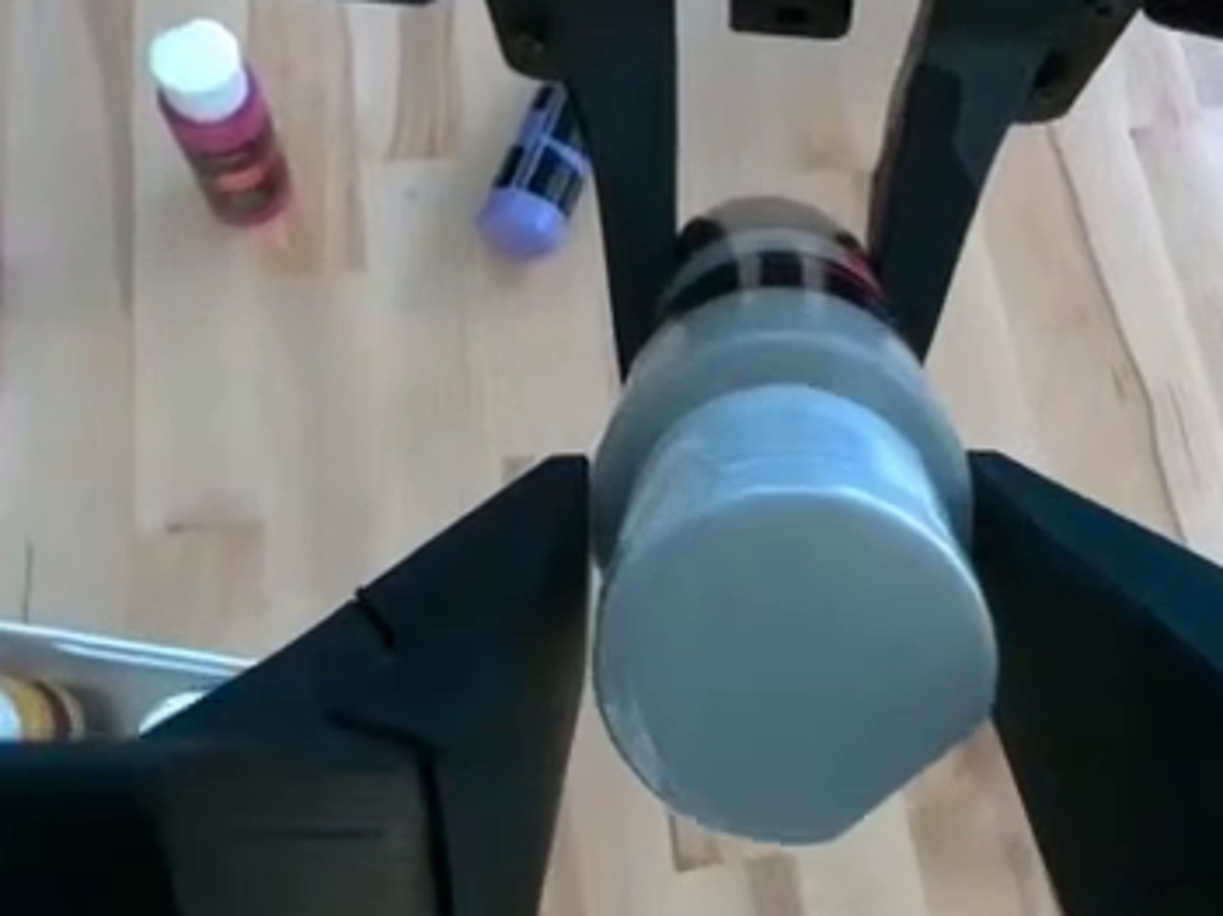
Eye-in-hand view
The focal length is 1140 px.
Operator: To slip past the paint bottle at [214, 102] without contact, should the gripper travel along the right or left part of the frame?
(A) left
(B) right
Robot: B
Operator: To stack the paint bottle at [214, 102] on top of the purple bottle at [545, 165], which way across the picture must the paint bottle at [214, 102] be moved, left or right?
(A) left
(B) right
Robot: B
